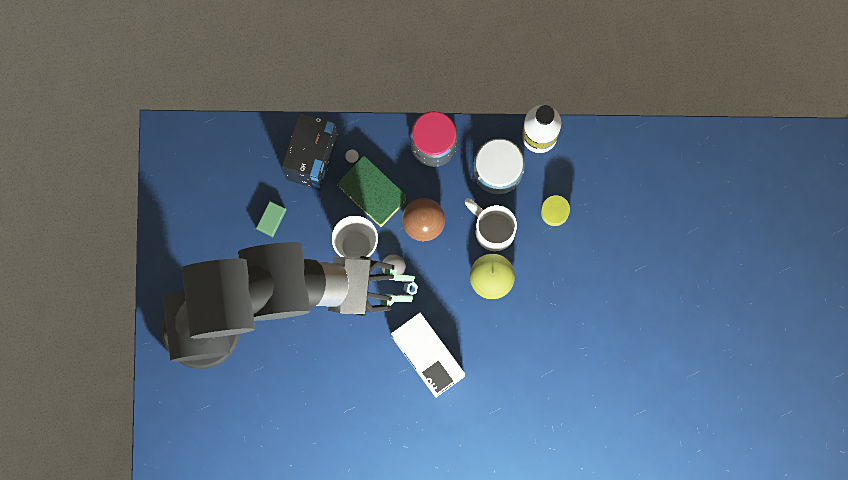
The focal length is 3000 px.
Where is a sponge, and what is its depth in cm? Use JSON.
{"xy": [372, 191], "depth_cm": 500.2}
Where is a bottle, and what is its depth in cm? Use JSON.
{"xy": [541, 128], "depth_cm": 486.5}
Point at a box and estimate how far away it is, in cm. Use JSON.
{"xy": [310, 151], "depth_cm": 487.6}
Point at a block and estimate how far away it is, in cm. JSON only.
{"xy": [271, 218], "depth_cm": 500.5}
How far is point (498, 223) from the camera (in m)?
5.024
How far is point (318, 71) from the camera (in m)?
5.861
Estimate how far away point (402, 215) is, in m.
5.029
